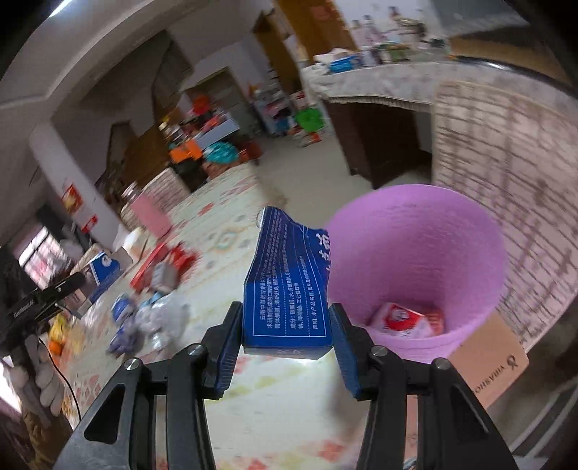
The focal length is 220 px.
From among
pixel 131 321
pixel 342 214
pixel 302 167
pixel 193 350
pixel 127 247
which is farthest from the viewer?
pixel 302 167

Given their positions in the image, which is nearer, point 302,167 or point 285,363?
point 285,363

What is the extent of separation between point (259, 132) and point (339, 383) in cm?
486.5

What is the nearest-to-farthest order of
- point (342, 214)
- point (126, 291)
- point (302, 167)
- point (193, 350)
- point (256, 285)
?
1. point (193, 350)
2. point (256, 285)
3. point (342, 214)
4. point (126, 291)
5. point (302, 167)

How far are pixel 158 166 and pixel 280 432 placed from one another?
414.7cm

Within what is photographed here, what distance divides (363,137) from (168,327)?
1.455m

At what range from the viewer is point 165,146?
101.80 inches

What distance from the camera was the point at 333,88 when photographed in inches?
42.45

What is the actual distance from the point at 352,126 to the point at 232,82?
410.5 centimetres

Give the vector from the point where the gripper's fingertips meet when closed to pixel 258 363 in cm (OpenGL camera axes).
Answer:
(-2.8, -7.8, -7.1)

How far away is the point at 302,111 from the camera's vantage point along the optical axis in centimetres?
272.2

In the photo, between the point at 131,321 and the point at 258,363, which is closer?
the point at 258,363

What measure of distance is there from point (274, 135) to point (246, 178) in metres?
3.701

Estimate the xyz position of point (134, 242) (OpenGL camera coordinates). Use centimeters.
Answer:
(-46.7, 2.2, -57.7)

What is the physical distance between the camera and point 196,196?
2.305 feet

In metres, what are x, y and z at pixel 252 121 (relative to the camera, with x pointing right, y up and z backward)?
(-0.726, 2.838, -4.322)

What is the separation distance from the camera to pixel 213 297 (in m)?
0.301

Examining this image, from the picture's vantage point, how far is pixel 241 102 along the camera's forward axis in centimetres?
408.5

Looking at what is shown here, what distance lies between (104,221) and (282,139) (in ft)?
10.330

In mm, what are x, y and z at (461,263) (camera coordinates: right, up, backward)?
(240, -19, -233)

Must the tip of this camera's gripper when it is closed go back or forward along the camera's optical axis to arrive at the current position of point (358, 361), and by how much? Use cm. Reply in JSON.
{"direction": "back", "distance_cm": 5.9}

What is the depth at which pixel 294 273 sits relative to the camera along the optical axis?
0.396ft

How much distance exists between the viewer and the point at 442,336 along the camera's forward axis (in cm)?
12.7

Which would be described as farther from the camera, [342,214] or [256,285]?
[342,214]

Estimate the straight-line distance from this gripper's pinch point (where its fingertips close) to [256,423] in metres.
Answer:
0.127

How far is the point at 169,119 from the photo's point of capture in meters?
2.516

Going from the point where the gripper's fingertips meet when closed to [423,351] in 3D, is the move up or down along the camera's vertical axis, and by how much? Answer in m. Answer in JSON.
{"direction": "down", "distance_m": 0.049}
